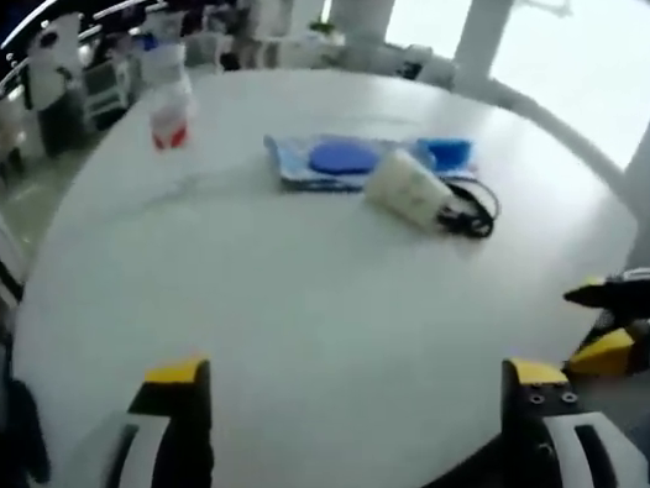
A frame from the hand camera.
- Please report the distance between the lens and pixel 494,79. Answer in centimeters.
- 188 cm
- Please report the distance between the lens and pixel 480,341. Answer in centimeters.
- 19 cm
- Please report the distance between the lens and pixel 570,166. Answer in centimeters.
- 78 cm
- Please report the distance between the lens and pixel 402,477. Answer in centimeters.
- 12 cm
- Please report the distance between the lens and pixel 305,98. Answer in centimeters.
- 58 cm
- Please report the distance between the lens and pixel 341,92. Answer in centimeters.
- 67 cm
